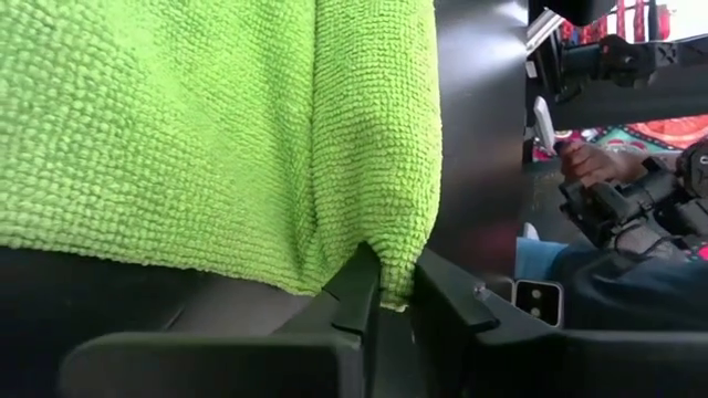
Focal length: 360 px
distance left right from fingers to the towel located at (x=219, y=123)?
4.8 cm left
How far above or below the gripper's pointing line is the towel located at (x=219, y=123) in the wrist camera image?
4.2 cm up
